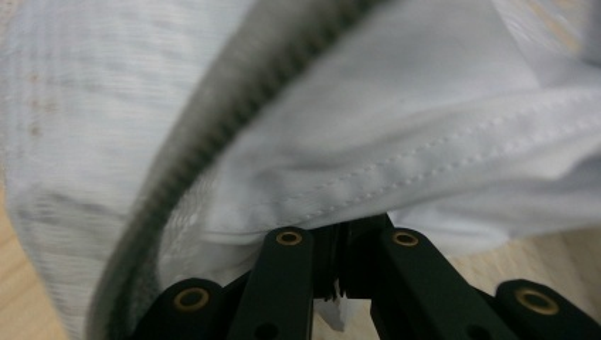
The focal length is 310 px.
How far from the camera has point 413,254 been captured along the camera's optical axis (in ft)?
0.21

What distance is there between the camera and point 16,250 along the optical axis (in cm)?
12.3

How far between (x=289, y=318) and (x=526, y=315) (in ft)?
0.13

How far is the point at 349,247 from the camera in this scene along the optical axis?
0.08 m

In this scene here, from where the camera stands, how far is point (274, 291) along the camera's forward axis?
56mm

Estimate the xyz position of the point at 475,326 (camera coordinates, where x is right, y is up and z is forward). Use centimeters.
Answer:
(2.8, -2.5, 4.8)

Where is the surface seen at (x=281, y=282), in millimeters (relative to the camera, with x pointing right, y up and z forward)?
(-4, -21, 57)

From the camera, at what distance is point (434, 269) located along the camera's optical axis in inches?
2.33

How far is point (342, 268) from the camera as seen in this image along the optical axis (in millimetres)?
80

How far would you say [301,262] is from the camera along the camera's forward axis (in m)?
0.06

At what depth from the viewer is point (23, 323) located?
12.2 centimetres

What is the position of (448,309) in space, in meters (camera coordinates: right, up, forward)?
(0.024, -0.023, 0.050)

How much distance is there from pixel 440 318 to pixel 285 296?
2.6 centimetres

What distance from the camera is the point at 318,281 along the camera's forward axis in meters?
0.08
